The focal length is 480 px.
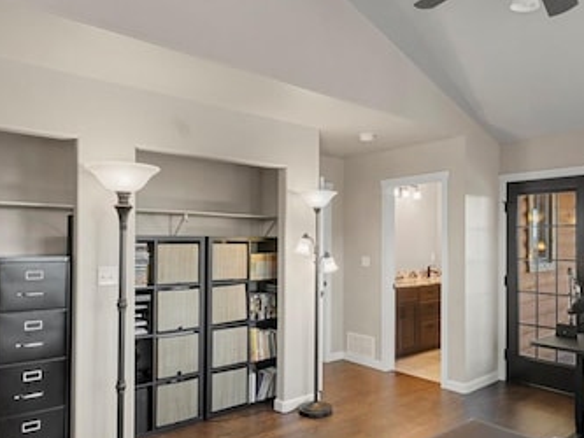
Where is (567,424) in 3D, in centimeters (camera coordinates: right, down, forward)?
(222, 166, 354)

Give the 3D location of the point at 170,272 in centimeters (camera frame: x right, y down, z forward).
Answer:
(-90, 42, 379)

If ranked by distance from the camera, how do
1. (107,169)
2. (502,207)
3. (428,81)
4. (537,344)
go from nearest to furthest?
(107,169), (537,344), (428,81), (502,207)

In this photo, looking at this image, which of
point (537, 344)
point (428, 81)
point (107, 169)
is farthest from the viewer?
point (428, 81)

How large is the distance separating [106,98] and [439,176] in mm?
3090

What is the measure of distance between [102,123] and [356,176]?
3.14 metres

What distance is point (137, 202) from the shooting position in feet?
13.1

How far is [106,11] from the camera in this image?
2.48m

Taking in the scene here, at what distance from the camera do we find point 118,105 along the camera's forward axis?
3.32m

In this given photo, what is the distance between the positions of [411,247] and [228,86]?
14.5ft

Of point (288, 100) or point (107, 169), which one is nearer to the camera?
point (107, 169)

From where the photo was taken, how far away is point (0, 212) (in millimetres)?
3430

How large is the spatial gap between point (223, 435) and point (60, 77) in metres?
2.67

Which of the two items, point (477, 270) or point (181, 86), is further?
point (477, 270)

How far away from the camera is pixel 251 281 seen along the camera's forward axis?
4184 millimetres

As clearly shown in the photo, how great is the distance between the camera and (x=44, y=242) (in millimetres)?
3591

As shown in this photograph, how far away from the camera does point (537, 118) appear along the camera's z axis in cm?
431

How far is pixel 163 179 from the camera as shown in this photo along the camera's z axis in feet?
13.6

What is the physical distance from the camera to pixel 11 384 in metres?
2.99

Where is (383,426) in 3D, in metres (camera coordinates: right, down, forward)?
(0.74, 1.65, 3.65)

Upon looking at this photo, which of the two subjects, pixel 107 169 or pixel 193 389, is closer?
pixel 107 169

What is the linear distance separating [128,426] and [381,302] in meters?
2.94

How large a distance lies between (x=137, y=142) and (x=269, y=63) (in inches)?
41.8
